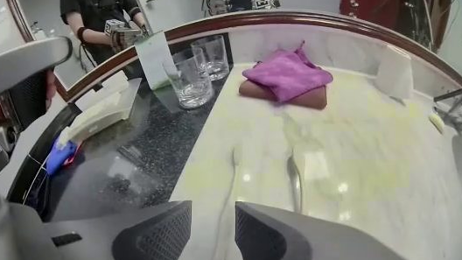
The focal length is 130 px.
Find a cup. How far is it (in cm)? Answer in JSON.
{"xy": [187, 71], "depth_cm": 20.9}
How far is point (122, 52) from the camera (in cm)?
32.6
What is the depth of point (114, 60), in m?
0.329
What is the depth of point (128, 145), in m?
0.231
